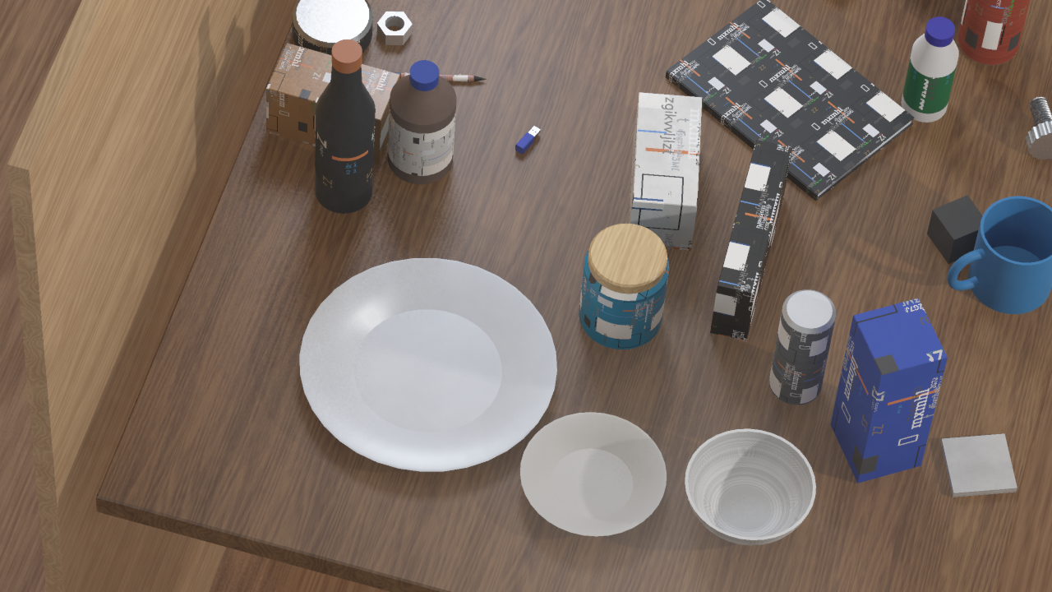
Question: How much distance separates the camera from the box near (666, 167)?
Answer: The camera is 4.09m from the box near (666, 167).

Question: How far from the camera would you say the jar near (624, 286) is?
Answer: I'd estimate 3.96m.

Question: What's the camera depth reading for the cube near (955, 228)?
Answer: About 4.11m from the camera.

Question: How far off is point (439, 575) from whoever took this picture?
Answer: Depth: 3.89m.

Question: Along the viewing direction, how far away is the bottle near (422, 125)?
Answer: Somewhere near 4.08m.

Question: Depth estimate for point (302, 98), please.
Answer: 4.12m, roughly.

